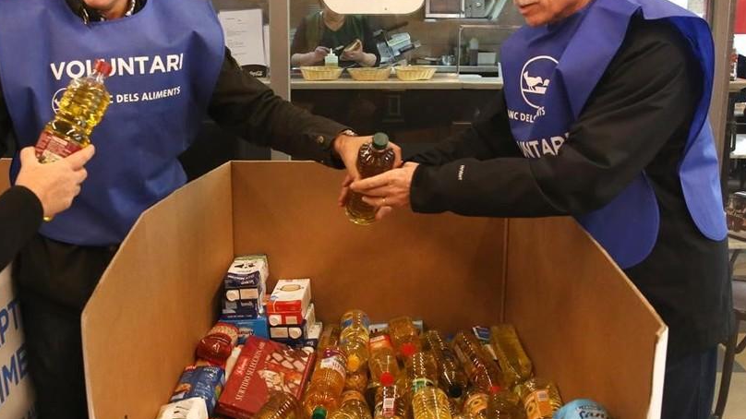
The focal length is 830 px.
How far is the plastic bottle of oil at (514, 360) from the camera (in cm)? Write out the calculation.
Edge pixels: (497, 325), (525, 383)
True span ≈ 16.1 cm
Span in the image = √((525 − 497)² + (383 − 325)²) = 64 px
Distance = focal length × true span / span in the image = 830 × 16.1 / 64 = 208.8 cm
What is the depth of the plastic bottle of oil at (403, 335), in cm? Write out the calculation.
Edge pixels: (403, 316), (403, 359)
True span ≈ 11.9 cm
Span in the image = 359 − 316 = 43 px
Distance = focal length × true span / span in the image = 830 × 11.9 / 43 = 229.7 cm
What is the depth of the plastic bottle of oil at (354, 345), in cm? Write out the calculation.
Edge pixels: (356, 309), (352, 373)
True span ≈ 17.1 cm
Span in the image = √((356 − 352)² + (373 − 309)²) = 64 px
Distance = focal length × true span / span in the image = 830 × 17.1 / 64 = 221.8 cm
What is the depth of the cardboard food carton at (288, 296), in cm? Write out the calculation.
Edge pixels: (267, 298), (311, 298)
True span ≈ 11.9 cm
Span in the image = 311 − 267 = 44 px
Distance = focal length × true span / span in the image = 830 × 11.9 / 44 = 224.5 cm
